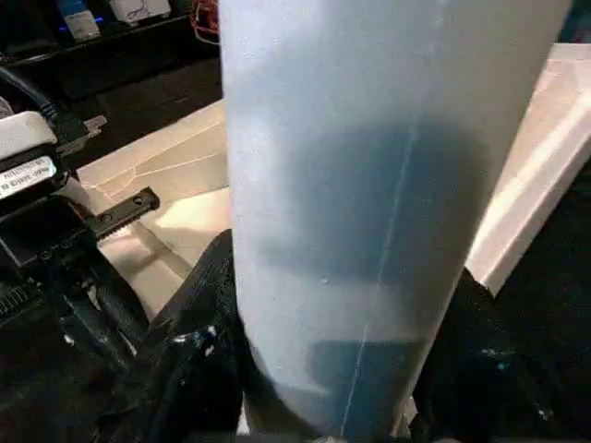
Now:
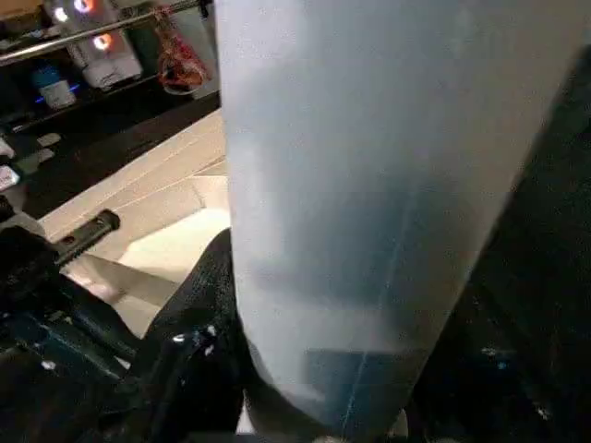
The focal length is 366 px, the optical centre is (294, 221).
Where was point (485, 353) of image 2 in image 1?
on the gripper
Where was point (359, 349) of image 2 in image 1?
moved
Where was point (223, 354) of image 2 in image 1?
on the gripper
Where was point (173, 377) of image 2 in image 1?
on the gripper
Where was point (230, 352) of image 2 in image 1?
on the gripper
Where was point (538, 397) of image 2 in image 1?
on the gripper
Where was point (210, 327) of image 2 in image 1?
on the gripper
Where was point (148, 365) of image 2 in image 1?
on the gripper
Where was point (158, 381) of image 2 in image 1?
on the gripper
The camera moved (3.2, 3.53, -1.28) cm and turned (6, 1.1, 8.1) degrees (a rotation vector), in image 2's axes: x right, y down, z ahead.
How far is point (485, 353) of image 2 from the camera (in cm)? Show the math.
Same point in image 1: it moves with the camera, so can't triangulate
Depth ≈ 6.4 cm
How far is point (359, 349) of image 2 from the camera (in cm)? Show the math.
Same point in image 1: it moved, so can't triangulate
Depth ≈ 6.0 cm
